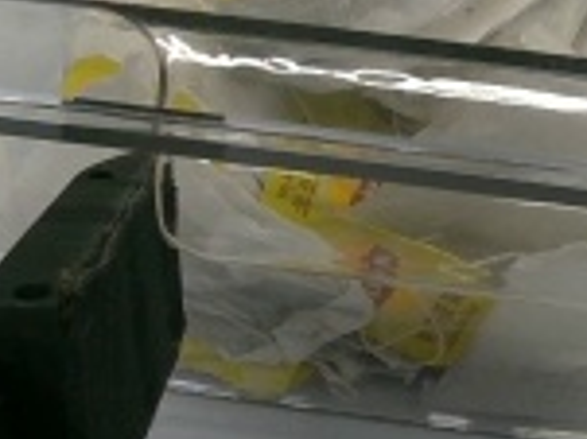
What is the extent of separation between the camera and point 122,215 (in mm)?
83

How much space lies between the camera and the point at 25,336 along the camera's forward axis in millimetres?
71

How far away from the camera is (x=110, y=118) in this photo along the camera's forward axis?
6.3 cm

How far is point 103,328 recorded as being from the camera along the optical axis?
0.077 metres
